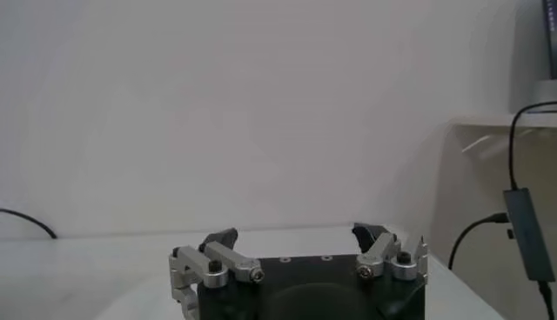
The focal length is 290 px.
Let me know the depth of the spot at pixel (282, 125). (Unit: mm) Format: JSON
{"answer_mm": 555}
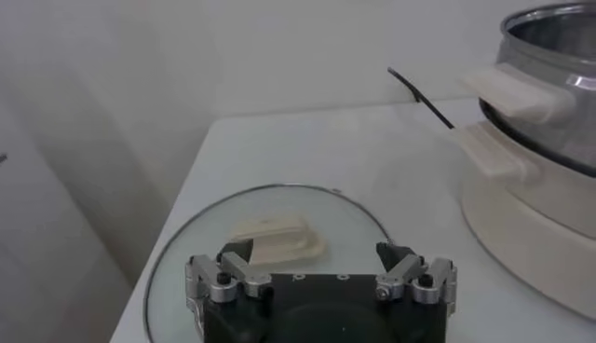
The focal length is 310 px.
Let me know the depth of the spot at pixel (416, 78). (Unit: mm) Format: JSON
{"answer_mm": 637}
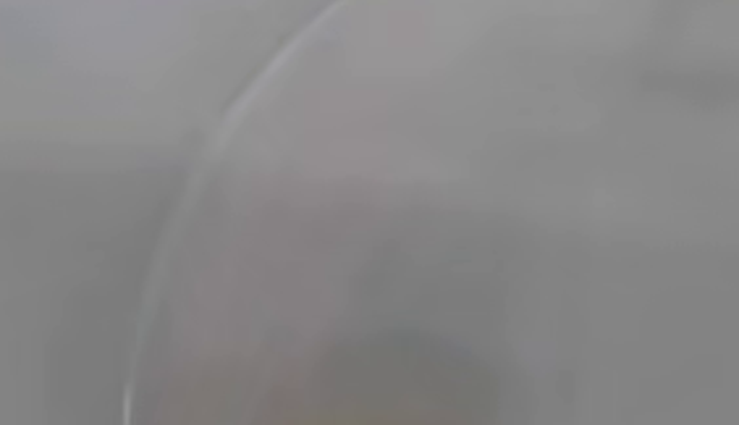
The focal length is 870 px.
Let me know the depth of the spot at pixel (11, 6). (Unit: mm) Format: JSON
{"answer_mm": 269}
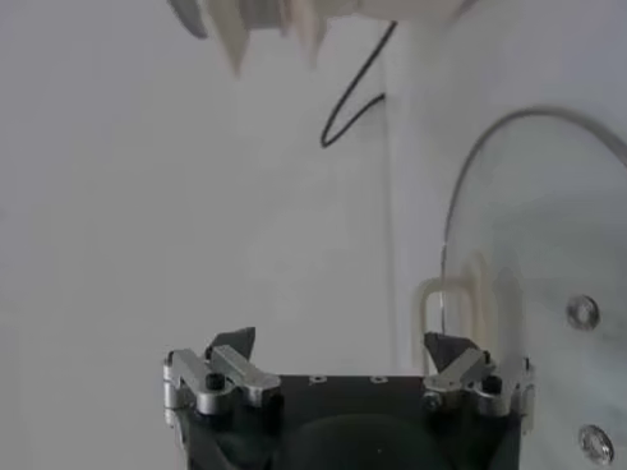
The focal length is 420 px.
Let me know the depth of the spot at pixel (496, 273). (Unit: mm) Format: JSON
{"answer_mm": 286}
